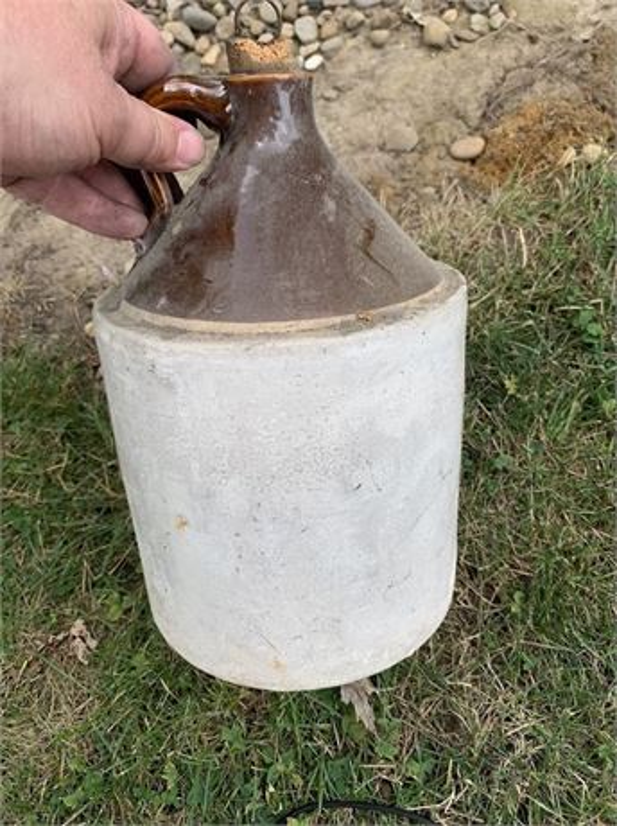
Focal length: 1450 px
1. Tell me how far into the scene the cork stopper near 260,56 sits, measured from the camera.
~61.5 cm.
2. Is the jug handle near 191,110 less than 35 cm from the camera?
No.
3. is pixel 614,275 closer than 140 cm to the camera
Yes.
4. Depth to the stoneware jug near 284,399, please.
~59.0 cm.
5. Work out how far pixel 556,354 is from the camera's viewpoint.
~85.8 cm.
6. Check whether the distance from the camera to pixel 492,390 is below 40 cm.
No.
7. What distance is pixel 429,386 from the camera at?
~62.2 cm.
